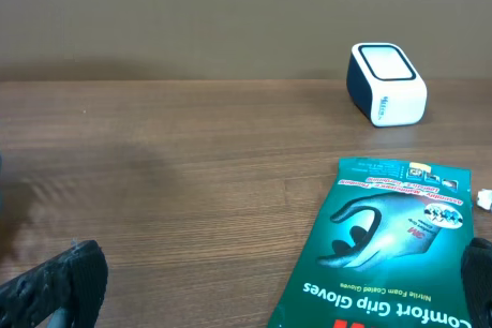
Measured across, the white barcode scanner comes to 12.0 cm.
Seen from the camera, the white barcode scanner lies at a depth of 48.6 cm.
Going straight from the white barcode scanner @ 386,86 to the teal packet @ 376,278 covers 29.2 cm.
